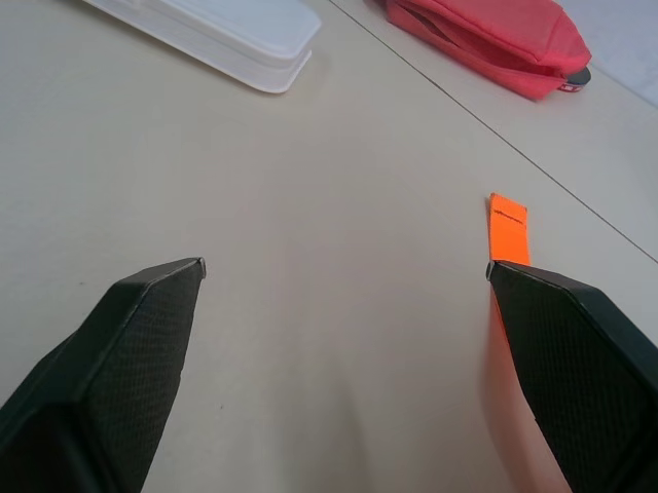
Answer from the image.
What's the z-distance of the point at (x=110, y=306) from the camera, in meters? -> 0.066 meters.
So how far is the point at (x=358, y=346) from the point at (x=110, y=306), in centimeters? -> 10.3 centimeters.
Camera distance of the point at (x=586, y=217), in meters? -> 0.280 meters.
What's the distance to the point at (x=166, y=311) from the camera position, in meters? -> 0.078 meters.
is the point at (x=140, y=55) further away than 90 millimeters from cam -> Yep.
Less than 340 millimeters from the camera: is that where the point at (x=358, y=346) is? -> Yep.
